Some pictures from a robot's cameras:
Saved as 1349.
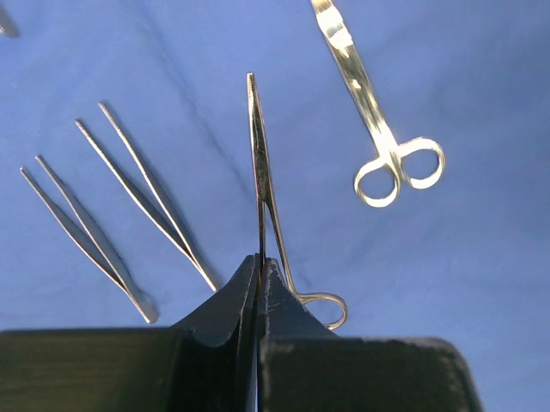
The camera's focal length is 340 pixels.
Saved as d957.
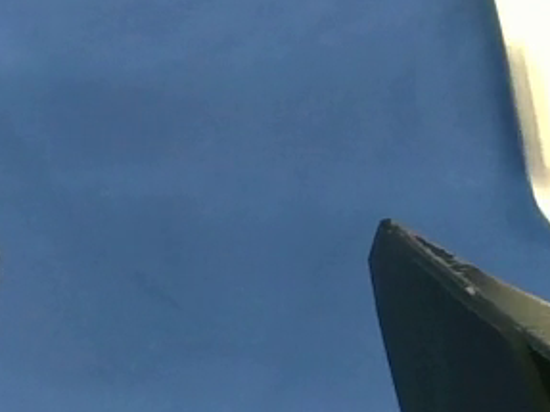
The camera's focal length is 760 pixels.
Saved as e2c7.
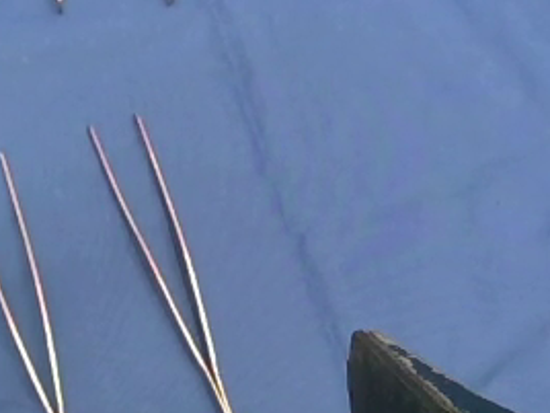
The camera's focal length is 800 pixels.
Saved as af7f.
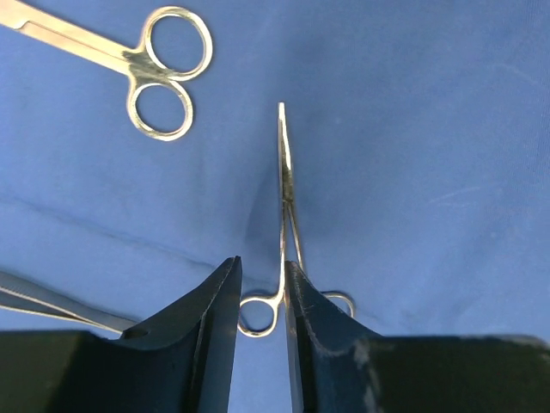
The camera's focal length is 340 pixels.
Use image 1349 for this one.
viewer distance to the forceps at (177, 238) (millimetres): 223
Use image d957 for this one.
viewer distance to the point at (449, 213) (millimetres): 257
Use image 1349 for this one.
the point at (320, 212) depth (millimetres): 209
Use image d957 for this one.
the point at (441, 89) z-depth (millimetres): 250
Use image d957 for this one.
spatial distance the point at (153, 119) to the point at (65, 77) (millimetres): 35
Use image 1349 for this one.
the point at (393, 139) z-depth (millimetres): 189
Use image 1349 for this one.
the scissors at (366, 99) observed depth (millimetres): 182
